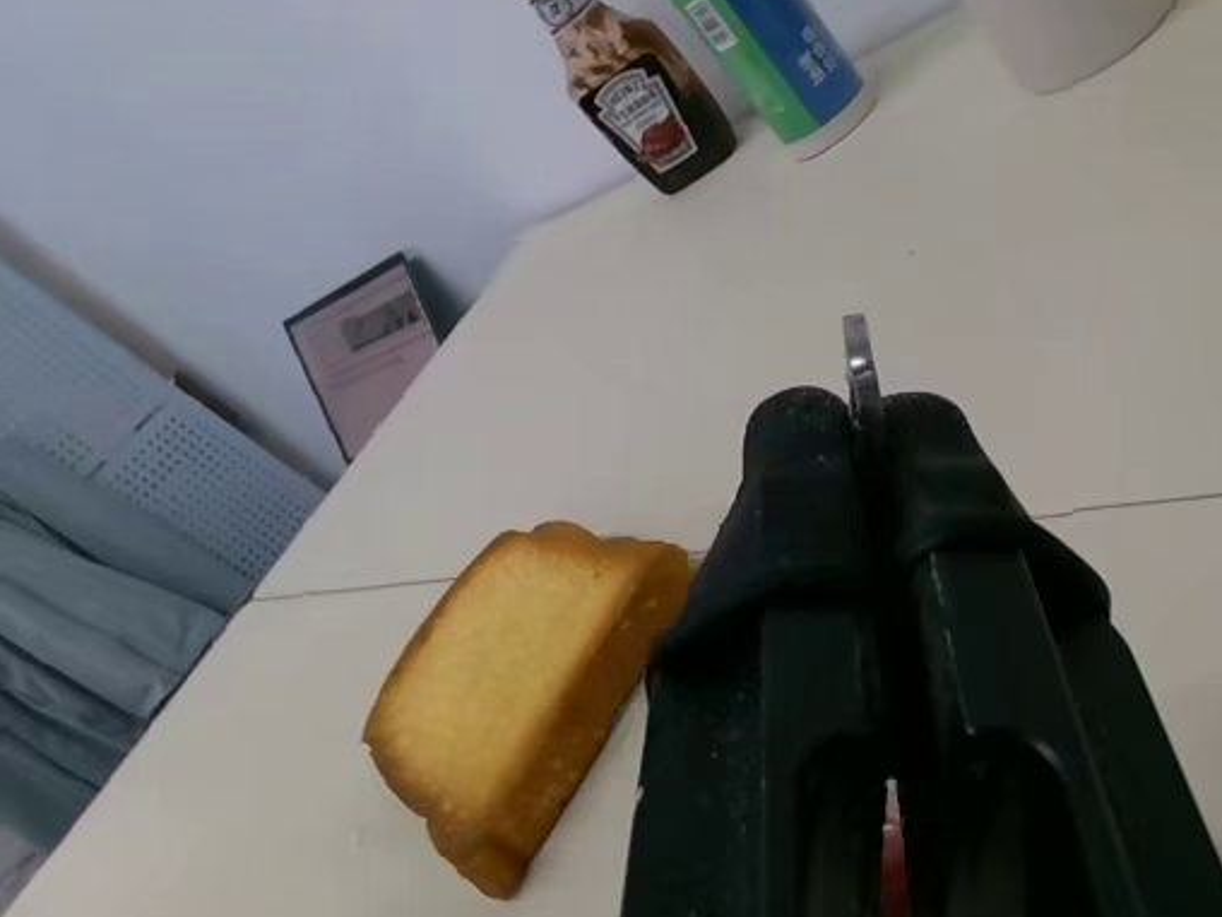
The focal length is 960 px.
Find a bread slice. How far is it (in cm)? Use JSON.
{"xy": [501, 703], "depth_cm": 30.7}
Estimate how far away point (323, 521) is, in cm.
64.2
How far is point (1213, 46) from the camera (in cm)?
35.0
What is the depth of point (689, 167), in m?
0.63
